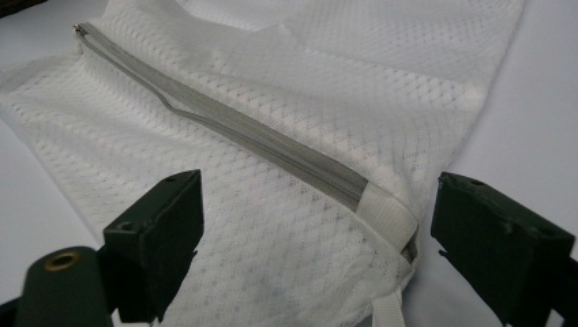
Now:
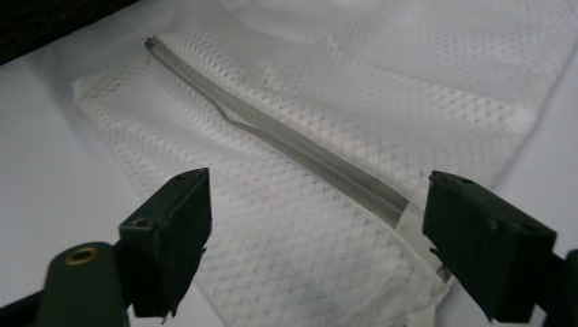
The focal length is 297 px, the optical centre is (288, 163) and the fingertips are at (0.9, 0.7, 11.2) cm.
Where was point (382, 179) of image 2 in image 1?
[338, 158]
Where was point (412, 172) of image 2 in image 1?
[370, 149]
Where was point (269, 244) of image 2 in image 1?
[219, 240]
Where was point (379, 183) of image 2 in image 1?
[336, 163]
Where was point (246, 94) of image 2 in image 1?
[190, 77]
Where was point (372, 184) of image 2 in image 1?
[329, 166]
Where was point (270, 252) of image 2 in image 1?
[221, 248]
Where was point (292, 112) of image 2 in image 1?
[240, 94]
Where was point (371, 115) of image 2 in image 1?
[326, 98]
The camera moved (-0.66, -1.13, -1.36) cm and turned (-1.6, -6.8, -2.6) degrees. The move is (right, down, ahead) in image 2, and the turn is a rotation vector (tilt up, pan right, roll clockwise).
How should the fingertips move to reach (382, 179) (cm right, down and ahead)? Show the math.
Same point in image 1: (338, 158)
Lens distortion: small
Without the rotation = (338, 158) rotated by (1.6, 6.8, 2.6) degrees = (376, 153)
Parallax in y = 153 - 179 = -26 px
Pixels from centre = 153 - 163 = -10 px
Depth = (focal length * move down - pixels from centre * move ahead) / parallax = (297 * (-1.13) - (-10) * (-1.36)) / (-26) = (-335.61 - 13.6) / (-26) = -349.21 / (-26) = 13.4 cm
Right of the camera = (x - centre x) * depth / focal length = (382 - 288) * 13.4 / 297 = 4.2 cm
Down from the camera = (y - centre y) * depth / focal length = (179 - 163) * 13.4 / 297 = 0.7 cm
From the fingertips = (right, down, depth) - fingertips = (4.2, 0.7, 13.4) - (0.9, 0.7, 11.2) = (3.3, 0.0, 2.2) cm
Between the fingers? no
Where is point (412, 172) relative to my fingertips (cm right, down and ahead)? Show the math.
Same point in image 1: (370, 149)
Lens distortion: small
Without the rotation = (370, 149) rotated by (1.6, 6.8, 2.6) degrees = (410, 145)
Parallax in y = 145 - 172 = -27 px
Pixels from centre = 145 - 163 = -18 px
Depth = (focal length * move down - pixels from centre * move ahead) / parallax = (297 * (-1.13) - (-18) * (-1.36)) / (-27) = (-335.61 - 24.48) / (-27) = -360.09 / (-27) = 13.3 cm
Right of the camera = (x - centre x) * depth / focal length = (412 - 288) * 13.3 / 297 = 5.6 cm
Down from the camera = (y - centre y) * depth / focal length = (172 - 163) * 13.3 / 297 = 0.4 cm
From the fingertips = (right, down, depth) - fingertips = (5.6, 0.4, 13.3) - (0.9, 0.7, 11.2) = (4.7, -0.3, 2.1) cm
Between the fingers? no
